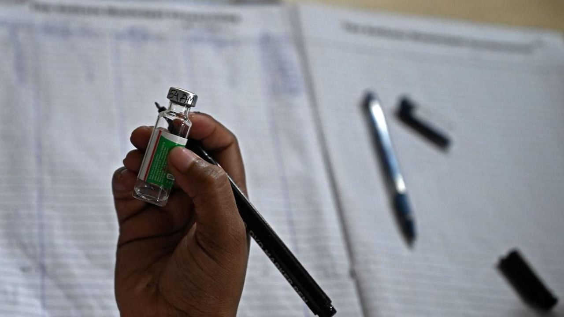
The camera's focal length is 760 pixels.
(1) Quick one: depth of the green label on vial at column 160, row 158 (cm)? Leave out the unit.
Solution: 38.6
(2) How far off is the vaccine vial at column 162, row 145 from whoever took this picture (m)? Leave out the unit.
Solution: 0.384
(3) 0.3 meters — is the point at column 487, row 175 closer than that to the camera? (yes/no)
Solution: No.
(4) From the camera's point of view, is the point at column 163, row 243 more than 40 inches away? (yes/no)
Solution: No.
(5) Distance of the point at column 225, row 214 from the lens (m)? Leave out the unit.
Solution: 0.387
